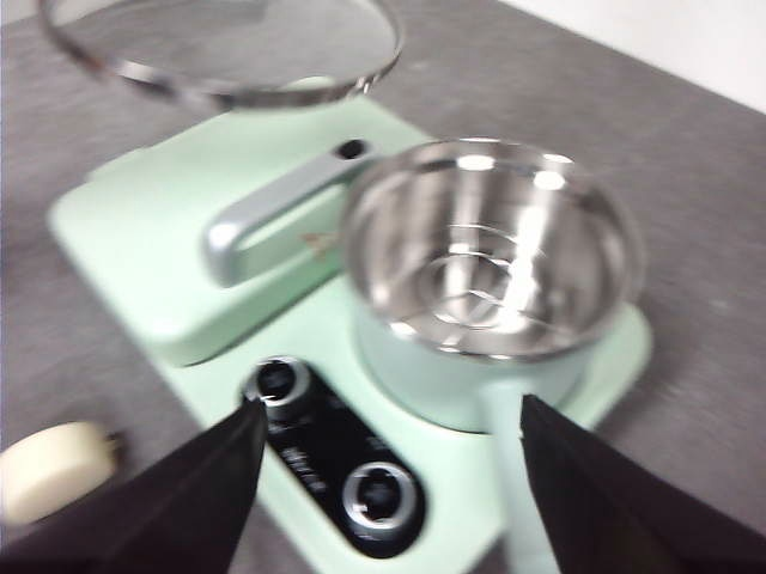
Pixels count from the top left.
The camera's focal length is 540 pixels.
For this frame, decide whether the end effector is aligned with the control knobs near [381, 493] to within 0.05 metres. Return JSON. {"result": false}
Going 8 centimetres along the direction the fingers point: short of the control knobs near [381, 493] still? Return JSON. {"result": true}
